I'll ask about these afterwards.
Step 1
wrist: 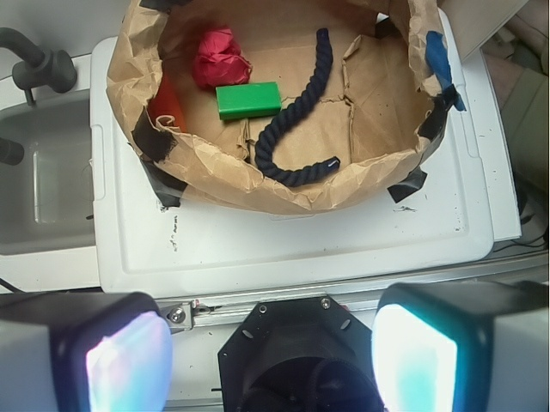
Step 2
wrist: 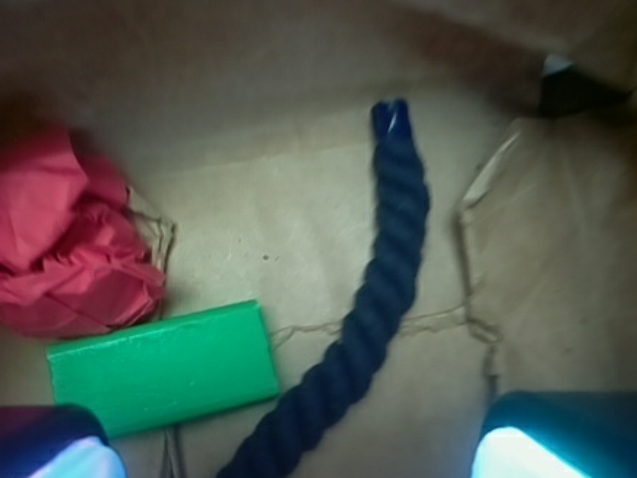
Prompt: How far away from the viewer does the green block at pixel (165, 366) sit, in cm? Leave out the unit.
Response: 13.2

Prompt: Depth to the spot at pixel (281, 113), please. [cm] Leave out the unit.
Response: 16.9

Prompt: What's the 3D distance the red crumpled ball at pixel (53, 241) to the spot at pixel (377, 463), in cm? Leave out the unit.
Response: 11.8

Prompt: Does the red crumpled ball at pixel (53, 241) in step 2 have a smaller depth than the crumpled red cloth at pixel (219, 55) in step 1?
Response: yes

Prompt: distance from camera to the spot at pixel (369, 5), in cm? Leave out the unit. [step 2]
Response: 14.8

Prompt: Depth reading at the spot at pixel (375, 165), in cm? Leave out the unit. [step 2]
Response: 17.1

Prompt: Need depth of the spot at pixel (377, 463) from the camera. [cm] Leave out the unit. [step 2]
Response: 15.3

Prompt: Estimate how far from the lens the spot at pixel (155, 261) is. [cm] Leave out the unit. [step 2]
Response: 15.4

